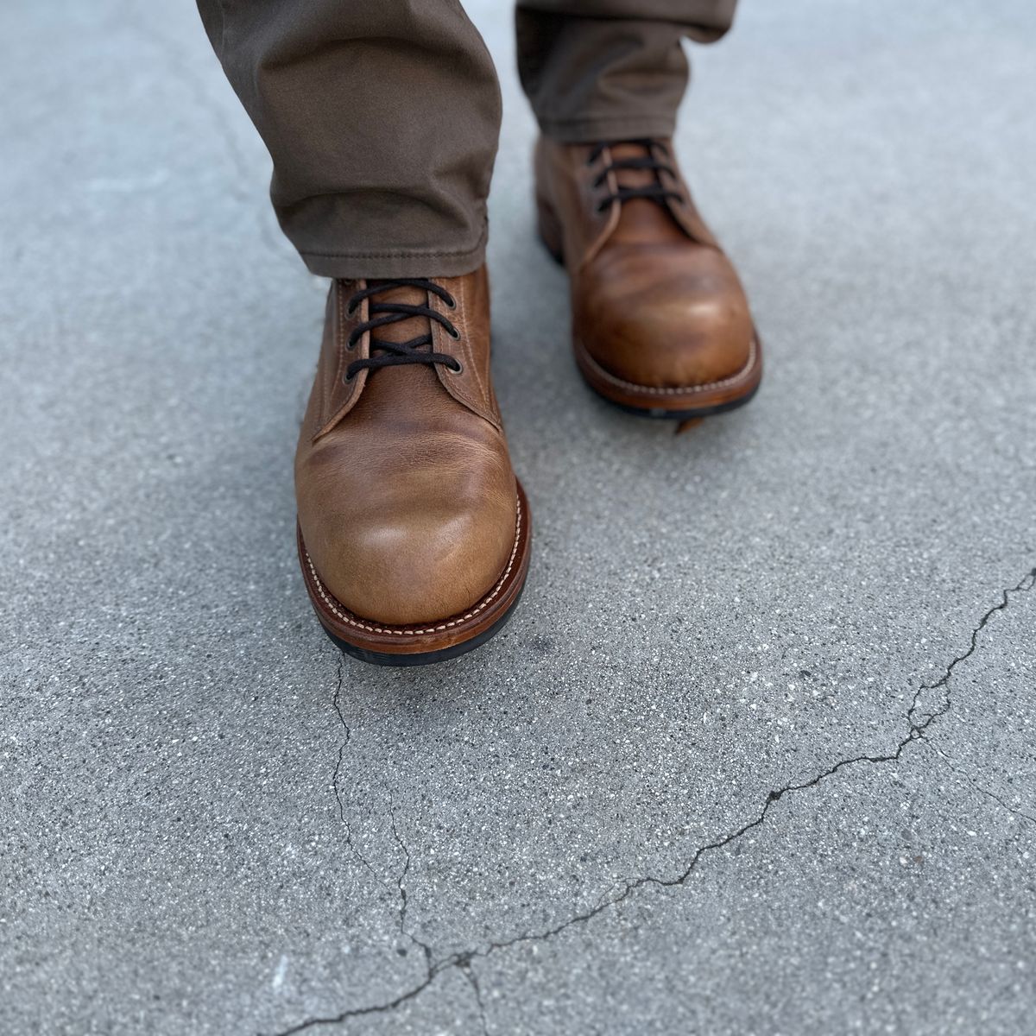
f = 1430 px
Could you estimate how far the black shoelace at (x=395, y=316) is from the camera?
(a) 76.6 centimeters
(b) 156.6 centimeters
(a) 76.6 centimeters
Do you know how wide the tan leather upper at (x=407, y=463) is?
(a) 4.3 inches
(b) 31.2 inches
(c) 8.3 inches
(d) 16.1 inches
(a) 4.3 inches
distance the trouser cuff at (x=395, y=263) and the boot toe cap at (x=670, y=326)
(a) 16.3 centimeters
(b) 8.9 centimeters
(a) 16.3 centimeters
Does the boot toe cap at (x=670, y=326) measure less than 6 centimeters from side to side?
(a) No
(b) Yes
(a) No
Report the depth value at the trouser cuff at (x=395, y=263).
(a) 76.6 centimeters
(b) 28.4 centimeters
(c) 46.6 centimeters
(a) 76.6 centimeters
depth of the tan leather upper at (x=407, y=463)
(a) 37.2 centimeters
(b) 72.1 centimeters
(b) 72.1 centimeters
